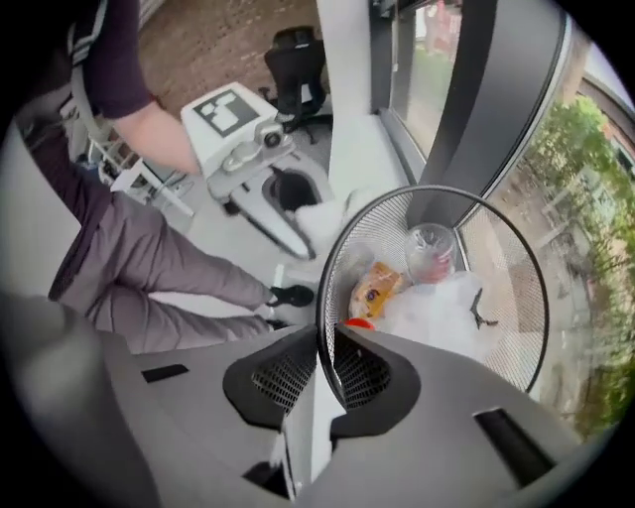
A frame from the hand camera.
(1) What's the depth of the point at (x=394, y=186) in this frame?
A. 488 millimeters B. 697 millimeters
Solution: A
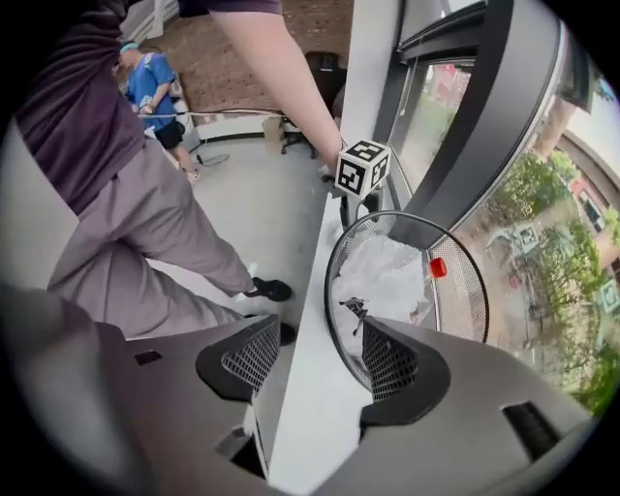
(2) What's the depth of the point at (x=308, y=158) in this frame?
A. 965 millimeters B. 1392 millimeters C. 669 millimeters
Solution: B
